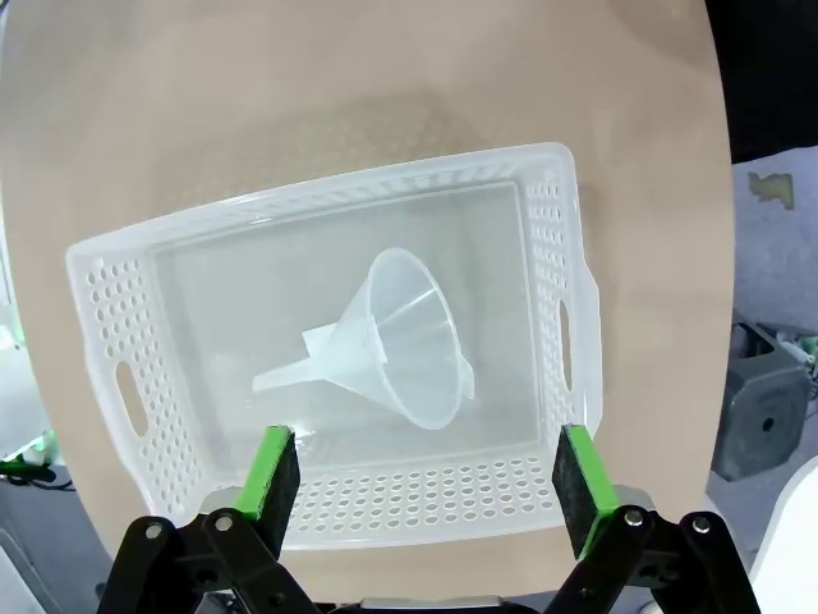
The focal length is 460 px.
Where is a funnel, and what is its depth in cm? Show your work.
Position in the image: (417, 338)
Edges: (334, 322), (439, 428)
Size in pixels = √((439 − 334)² + (428 − 322)²) = 149 px
True size ≈ 10.4 cm
Distance from the camera = focal length × true size / size in pixels = 460 × 10.4 / 149 = 32.1 cm
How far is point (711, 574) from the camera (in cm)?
6.6
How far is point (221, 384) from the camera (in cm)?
31.9
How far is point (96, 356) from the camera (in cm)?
23.8
